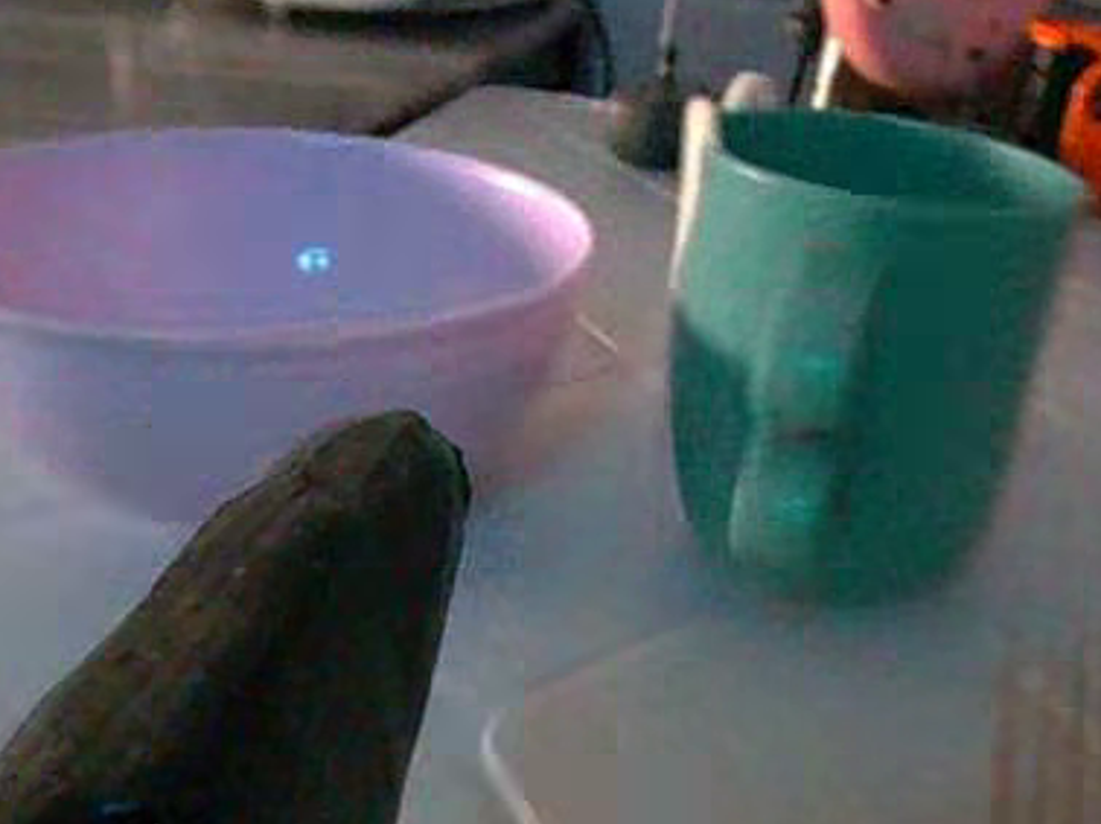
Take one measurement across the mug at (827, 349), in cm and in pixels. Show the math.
Actual size: about 7.6 cm
Endpoints: (672, 305), (1022, 405)
Size in the image = sqrt((1022 - 672)^2 + (405 - 305)^2) = 364 px
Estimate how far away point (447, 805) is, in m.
0.195
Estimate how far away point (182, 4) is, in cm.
79.3
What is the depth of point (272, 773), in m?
0.066
